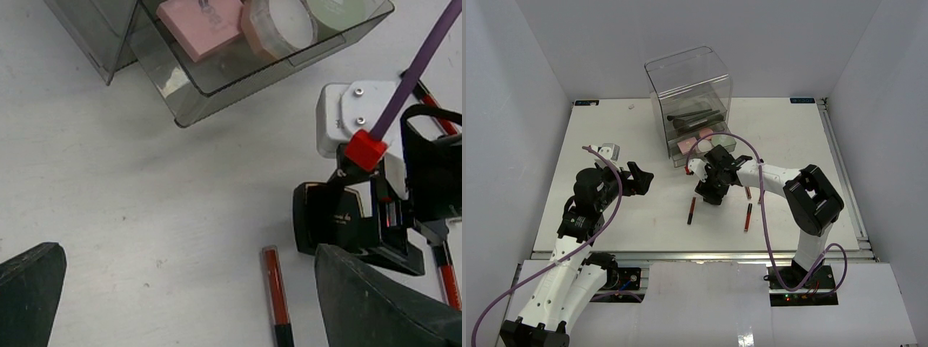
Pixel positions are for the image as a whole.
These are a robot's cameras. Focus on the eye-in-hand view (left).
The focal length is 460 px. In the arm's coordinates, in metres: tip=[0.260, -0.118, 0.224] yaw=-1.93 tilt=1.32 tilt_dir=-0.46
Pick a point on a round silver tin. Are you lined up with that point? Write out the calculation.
Round silver tin: pixel (277, 19)
Going straight down, the gripper lands at: (86, 336)
Gap right in the picture ≈ 0.108 m
Gap up in the picture ≈ 0.238 m
Picture right, in the arm's axes = (cos(yaw), sin(yaw)) = (cos(-1.93), sin(-1.93)) = (-0.352, -0.936)
Picture up, in the arm's axes = (-sin(yaw), cos(yaw)) = (0.936, -0.352)
Move = gap right × picture right + gap up × picture up = 0.108 × (-0.352, -0.936) + 0.238 × (0.936, -0.352) = (0.185, -0.185) m
New position = tip + move = (0.260, -0.118) + (0.185, -0.185) = (0.445, -0.303) m
Distance to move = √(0.185² + (-0.185)²) = 0.262 m
Lined up (within 0.02 m)? 0.262 ≥ 0.02, so no
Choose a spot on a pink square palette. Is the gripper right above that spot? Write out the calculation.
Pink square palette: pixel (207, 15)
Going straight down, the gripper lands at: (86, 336)
Gap right in the picture ≈ 0.057 m
Gap up in the picture ≈ 0.246 m
Picture right, in the arm's axes = (cos(yaw), sin(yaw)) = (cos(-1.93), sin(-1.93)) = (-0.352, -0.936)
Picture up, in the arm's axes = (-sin(yaw), cos(yaw)) = (0.936, -0.352)
Move = gap right × picture right + gap up × picture up = 0.057 × (-0.352, -0.936) + 0.246 × (0.936, -0.352) = (0.210, -0.140) m
New position = tip + move = (0.260, -0.118) + (0.210, -0.140) = (0.470, -0.258) m
Distance to move = √(0.210² + (-0.140)²) = 0.252 m
Lined up (within 0.02 m)? 0.252 ≥ 0.02, so no
